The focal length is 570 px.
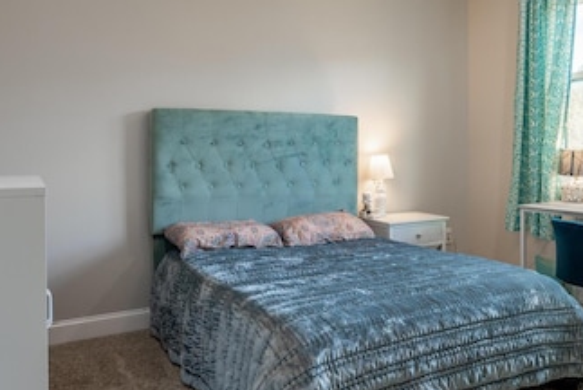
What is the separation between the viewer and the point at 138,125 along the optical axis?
368cm

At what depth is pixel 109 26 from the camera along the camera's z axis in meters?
3.58

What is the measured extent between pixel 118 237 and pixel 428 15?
291 centimetres

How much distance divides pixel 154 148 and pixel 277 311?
5.86 ft

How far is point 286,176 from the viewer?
3961mm

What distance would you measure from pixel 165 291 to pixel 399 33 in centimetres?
264

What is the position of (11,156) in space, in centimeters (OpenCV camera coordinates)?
(-147, -22, 341)

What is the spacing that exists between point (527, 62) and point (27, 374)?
12.0ft

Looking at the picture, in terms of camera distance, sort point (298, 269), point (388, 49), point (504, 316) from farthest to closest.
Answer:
point (388, 49) → point (298, 269) → point (504, 316)

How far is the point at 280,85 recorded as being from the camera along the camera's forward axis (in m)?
4.04

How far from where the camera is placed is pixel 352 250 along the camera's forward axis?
10.9ft

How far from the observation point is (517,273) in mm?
2540

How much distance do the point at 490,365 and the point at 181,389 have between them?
1421mm

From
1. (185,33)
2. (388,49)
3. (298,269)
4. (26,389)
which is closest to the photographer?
(26,389)

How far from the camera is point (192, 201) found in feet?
12.1

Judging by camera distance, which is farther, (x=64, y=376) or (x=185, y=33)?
(x=185, y=33)

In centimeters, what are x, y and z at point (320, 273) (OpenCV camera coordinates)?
(15, 37, 274)

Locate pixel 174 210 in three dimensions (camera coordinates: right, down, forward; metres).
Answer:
(-0.68, 0.08, 3.64)

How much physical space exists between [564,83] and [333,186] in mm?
1809

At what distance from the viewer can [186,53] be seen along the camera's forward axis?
12.3 ft

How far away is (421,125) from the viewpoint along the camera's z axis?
4.61 m

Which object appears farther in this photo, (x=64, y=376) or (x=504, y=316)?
(x=64, y=376)

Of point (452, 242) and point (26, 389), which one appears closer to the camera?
point (26, 389)
